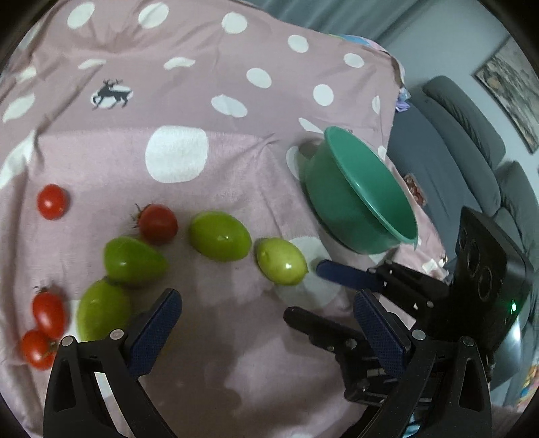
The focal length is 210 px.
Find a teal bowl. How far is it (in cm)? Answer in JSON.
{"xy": [354, 193], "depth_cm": 19.8}
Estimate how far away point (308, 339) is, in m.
0.159
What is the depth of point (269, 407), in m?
0.111
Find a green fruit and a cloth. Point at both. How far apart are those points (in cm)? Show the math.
Green fruit: at (218, 235), depth ≈ 14.5 cm
Cloth: at (191, 107), depth ≈ 25.1 cm
Offset in the image plane ≈ 19.8 cm
Depth offset = 25.1 − 14.5 = 10.6 cm
Total distance = √(offset in the image plane² + depth offset²) = √(19.8² + 10.6²) = 22.5 cm
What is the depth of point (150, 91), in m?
0.223
